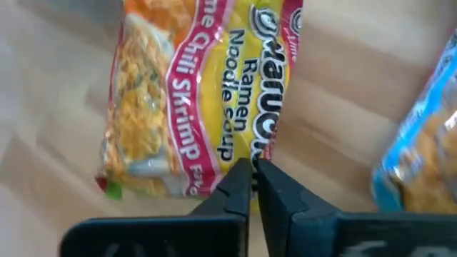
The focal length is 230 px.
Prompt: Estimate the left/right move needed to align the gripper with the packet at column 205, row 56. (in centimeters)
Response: 2.5 cm left

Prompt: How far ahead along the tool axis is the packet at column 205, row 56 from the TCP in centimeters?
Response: 2.7 cm

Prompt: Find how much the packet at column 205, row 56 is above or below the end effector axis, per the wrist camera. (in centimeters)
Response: 4.9 cm up

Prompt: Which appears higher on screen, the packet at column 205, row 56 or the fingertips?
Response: the packet at column 205, row 56

